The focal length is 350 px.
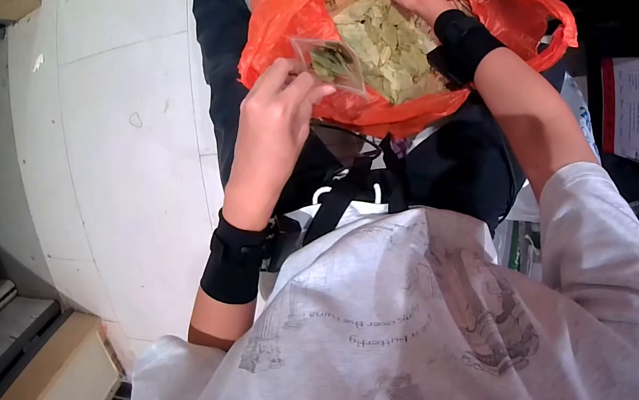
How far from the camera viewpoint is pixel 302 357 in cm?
26.4

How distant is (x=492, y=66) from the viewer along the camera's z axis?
0.347 meters

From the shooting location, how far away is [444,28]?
1.304 feet

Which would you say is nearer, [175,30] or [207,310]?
[207,310]

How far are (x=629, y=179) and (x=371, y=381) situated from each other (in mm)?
1085

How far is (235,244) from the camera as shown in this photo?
35.9cm

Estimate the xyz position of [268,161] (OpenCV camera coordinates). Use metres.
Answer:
(-0.048, -0.037, 0.331)

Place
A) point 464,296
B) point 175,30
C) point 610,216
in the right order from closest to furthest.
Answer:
point 610,216 → point 464,296 → point 175,30

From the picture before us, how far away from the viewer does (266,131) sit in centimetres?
31.6

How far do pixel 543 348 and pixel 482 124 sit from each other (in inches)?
15.37

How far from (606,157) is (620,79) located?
28.3cm

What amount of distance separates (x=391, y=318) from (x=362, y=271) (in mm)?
65

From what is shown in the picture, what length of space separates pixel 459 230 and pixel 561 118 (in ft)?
0.617

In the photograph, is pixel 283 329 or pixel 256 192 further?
pixel 256 192

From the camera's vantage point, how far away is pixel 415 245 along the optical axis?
353 millimetres

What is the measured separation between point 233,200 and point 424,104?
1.064 feet

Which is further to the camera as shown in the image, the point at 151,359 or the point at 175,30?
the point at 175,30

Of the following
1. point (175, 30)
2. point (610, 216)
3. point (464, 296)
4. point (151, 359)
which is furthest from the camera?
point (175, 30)

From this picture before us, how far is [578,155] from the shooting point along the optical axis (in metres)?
0.257

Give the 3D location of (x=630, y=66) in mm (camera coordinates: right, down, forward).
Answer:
(877, -364, 637)

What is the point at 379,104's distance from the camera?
1.877ft

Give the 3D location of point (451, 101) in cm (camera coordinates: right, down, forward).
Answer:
(20.2, -15.2, 49.7)

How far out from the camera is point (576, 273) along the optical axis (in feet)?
0.662
